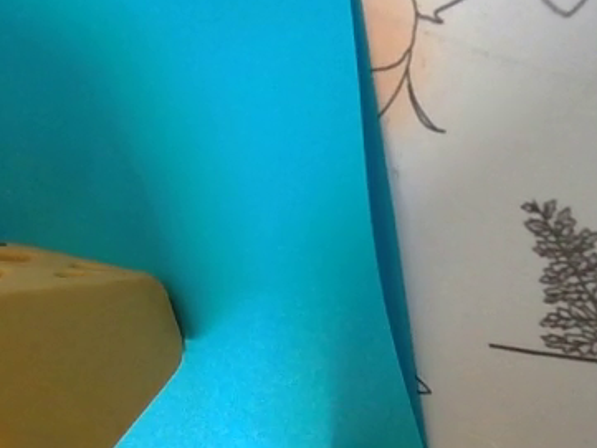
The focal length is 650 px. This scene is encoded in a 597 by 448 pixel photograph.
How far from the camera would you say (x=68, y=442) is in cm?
8.3

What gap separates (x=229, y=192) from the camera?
86 mm

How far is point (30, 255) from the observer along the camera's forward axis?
0.381ft

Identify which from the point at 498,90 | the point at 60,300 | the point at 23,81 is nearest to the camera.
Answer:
the point at 498,90

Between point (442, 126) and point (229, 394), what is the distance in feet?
0.189

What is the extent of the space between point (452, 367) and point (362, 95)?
3.1cm

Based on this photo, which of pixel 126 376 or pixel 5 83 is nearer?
pixel 126 376

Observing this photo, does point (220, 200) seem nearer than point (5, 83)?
Yes

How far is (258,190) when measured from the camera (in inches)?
3.24

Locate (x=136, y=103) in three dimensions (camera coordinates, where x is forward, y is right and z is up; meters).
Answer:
(0.094, -0.023, 0.017)

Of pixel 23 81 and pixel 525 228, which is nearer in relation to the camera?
pixel 525 228

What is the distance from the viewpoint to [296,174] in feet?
0.253

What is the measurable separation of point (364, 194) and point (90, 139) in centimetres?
5.3

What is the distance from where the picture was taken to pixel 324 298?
8.0 cm

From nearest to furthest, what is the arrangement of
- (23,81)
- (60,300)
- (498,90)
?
1. (498,90)
2. (60,300)
3. (23,81)

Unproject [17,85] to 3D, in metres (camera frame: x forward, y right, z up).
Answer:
(0.116, -0.048, 0.024)

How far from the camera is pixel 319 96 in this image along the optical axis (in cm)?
7.2

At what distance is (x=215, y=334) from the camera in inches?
3.85

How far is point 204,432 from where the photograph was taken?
0.358ft

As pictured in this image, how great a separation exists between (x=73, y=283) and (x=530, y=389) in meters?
0.060

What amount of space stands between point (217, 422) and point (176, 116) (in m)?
0.050

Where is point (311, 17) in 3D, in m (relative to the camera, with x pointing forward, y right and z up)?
(0.069, 0.001, 0.021)
